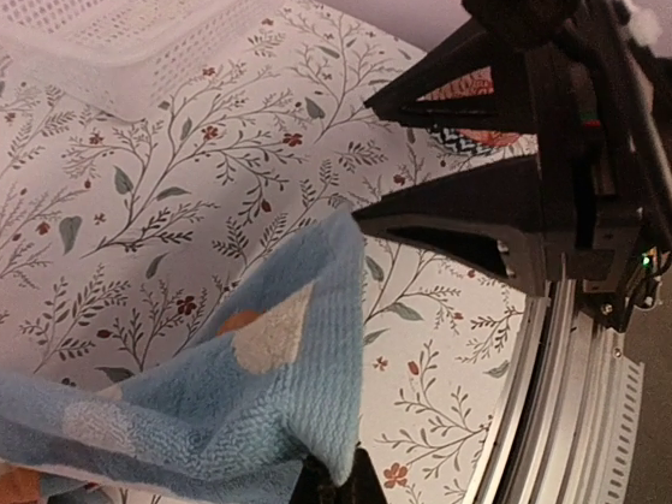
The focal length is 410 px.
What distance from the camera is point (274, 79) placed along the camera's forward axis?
0.399 meters

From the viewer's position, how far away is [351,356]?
0.105 m

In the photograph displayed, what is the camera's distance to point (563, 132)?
0.102 metres

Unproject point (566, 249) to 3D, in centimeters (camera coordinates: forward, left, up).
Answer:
(10.3, -6.5, 0.1)

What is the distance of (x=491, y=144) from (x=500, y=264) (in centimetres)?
24.6

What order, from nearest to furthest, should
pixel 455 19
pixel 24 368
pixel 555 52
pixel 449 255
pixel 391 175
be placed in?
pixel 555 52
pixel 449 255
pixel 24 368
pixel 391 175
pixel 455 19

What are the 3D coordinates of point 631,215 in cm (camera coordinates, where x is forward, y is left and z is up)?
(8.9, -7.8, 1.0)

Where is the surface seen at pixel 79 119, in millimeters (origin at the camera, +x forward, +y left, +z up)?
(320, 240, 125)

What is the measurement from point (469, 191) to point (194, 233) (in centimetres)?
23.0

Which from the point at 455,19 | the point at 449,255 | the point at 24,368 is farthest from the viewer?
the point at 455,19

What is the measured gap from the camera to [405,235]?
0.155 m

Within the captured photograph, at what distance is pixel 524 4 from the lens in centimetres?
7.1

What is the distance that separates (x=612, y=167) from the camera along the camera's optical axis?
0.309 ft

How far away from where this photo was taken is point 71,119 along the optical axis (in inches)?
12.51

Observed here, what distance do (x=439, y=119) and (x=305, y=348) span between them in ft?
0.419

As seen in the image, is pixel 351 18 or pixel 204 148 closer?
pixel 204 148

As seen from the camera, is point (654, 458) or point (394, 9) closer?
point (654, 458)

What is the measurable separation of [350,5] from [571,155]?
54.8 cm

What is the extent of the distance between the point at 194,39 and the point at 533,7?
0.307 m

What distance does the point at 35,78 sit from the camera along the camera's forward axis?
13.00 inches

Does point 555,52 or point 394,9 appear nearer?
point 555,52

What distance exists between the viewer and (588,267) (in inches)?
4.55

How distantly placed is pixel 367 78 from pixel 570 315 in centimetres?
33.0
